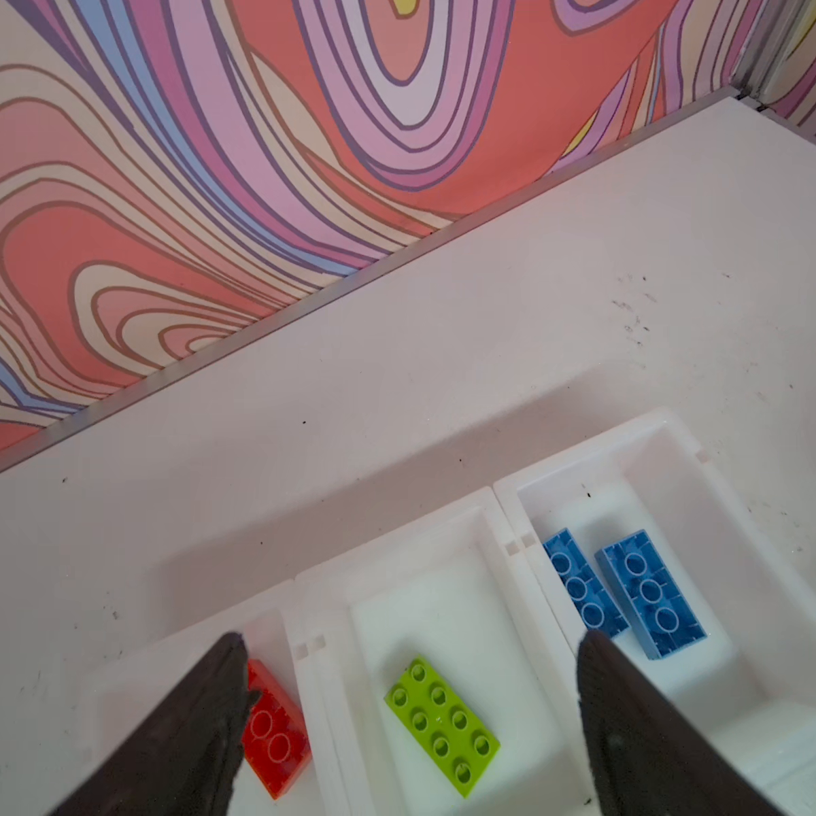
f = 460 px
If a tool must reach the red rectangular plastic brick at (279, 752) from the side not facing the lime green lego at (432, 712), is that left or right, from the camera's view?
Left
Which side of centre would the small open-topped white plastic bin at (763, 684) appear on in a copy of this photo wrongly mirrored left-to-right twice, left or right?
Right
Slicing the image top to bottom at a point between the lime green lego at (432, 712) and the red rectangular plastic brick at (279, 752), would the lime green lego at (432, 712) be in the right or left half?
Right
